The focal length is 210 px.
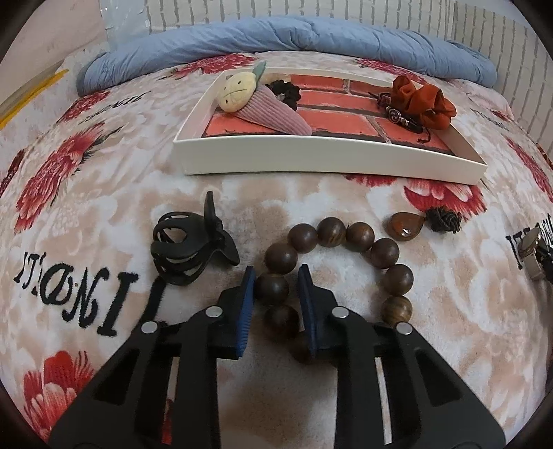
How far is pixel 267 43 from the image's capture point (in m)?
0.541

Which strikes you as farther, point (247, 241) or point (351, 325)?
point (247, 241)

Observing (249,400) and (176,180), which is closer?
(249,400)

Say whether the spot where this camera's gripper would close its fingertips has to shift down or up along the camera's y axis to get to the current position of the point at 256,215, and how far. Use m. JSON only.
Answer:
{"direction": "up", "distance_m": 0.038}

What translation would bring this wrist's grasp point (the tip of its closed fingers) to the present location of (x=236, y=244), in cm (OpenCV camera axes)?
(-2.5, -1.9, 0.6)

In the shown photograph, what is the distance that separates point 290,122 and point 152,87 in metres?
0.445

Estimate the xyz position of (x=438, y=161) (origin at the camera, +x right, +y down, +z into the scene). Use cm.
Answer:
(15.1, -5.5, 15.1)

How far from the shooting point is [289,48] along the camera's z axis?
1.846 feet

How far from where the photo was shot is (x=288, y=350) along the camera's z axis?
0.097 meters

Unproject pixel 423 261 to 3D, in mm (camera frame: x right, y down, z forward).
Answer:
(106, 30, 124)

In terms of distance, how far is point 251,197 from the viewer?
0.160 m

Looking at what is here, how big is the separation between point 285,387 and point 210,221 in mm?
97

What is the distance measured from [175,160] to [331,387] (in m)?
0.216

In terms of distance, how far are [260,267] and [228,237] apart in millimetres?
29

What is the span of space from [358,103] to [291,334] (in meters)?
0.311

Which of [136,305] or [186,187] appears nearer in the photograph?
[136,305]

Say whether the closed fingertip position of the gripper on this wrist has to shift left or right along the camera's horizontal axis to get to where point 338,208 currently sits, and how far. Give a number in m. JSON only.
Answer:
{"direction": "right", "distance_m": 0.046}

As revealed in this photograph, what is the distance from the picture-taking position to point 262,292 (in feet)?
0.350

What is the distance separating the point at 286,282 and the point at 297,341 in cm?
3.3

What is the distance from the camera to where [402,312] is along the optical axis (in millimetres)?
94

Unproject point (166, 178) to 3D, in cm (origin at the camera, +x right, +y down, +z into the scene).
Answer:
(-9.9, -3.8, 17.1)

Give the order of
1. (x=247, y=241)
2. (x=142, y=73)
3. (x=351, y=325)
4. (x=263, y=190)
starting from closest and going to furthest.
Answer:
1. (x=351, y=325)
2. (x=247, y=241)
3. (x=263, y=190)
4. (x=142, y=73)

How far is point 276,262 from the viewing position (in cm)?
11.7

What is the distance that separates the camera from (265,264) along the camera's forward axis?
0.121m

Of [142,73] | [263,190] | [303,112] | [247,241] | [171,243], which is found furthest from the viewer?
[142,73]

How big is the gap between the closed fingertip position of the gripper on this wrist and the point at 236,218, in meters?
0.049

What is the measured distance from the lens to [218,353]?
0.064 meters
